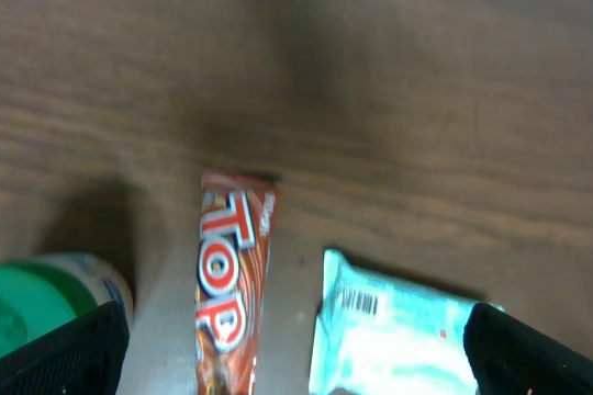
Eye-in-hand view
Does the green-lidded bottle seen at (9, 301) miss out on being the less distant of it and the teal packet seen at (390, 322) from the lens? no
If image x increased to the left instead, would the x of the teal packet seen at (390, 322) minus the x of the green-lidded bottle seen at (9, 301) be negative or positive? negative
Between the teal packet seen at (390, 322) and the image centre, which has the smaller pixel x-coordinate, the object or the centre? the centre
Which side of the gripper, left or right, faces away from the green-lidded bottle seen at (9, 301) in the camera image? right
